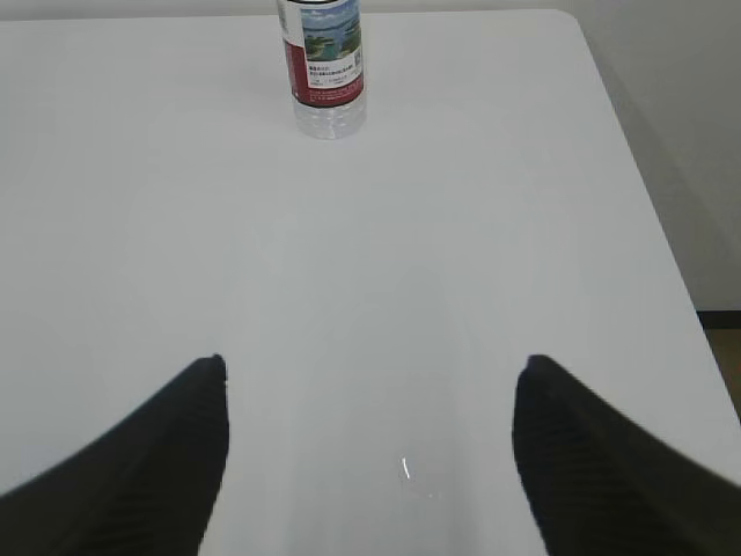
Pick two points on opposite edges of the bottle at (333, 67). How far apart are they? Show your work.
True size ≈ 5.9 cm
Endpoints: (289, 70), (363, 65)
Size in pixels = √((363 − 289)² + (70 − 65)²) = 74 px
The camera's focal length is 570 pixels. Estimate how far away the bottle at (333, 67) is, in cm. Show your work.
Distance from the camera = focal length × true size / size in pixels = 570 × 5.9 / 74 = 45.4 cm
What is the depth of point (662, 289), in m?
0.396
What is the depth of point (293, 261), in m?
0.416
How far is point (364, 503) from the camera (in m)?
0.312
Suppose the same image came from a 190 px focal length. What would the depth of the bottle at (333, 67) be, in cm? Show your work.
Distance from the camera = focal length × true size / size in pixels = 190 × 5.9 / 74 = 15.1 cm
